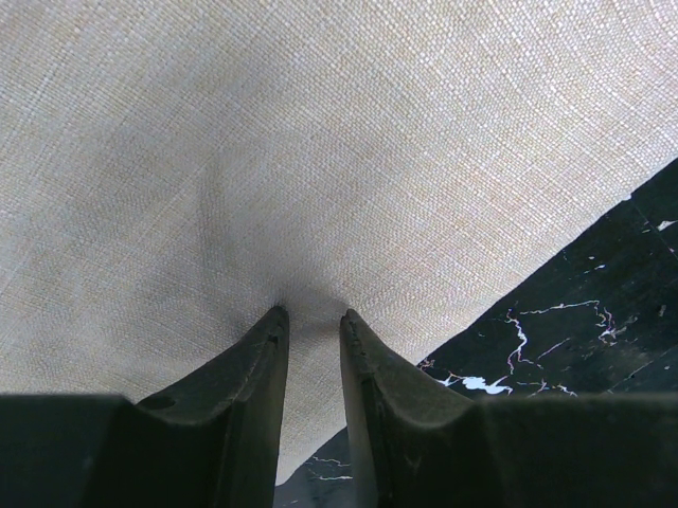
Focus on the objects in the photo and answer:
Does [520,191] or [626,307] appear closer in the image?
[520,191]

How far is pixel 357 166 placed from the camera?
0.392 ft

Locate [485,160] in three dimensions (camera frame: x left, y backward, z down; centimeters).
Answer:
(-4.0, -12.7, -2.6)

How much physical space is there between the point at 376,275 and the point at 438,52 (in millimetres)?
66

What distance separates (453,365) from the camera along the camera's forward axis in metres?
0.195

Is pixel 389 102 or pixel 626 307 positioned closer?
pixel 389 102

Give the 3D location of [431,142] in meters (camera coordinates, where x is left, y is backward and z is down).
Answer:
(-0.024, -0.120, -0.029)

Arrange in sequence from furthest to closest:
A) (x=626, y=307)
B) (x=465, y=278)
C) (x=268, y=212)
(x=626, y=307)
(x=465, y=278)
(x=268, y=212)

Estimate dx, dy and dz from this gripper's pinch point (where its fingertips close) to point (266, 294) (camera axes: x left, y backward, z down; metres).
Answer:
(0.013, 0.010, -0.007)

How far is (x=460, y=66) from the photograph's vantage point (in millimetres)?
109

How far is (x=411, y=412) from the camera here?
0.066 metres

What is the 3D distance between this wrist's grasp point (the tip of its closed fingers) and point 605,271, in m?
0.116

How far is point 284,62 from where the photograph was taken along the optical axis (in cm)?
9.9

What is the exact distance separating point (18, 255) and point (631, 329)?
241mm

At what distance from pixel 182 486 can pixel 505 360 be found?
0.588 ft

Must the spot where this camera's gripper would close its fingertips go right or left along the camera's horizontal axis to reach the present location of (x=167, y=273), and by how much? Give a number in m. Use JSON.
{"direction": "left", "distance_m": 0.039}

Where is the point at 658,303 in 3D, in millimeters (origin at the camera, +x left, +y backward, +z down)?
(-140, -205, 22)

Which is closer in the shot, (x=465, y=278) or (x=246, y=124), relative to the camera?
(x=246, y=124)

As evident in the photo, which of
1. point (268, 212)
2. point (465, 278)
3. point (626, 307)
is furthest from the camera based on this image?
point (626, 307)

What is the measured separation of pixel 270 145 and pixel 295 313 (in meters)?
0.058

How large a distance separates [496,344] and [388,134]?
0.380 ft

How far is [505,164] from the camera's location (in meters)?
0.129

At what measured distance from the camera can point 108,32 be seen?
8.7 cm

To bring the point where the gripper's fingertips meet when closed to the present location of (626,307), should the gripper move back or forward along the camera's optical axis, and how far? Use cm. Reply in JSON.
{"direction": "forward", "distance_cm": 5.1}

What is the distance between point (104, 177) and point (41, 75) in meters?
0.024

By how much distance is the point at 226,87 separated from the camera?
0.099 m

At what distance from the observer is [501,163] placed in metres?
0.129
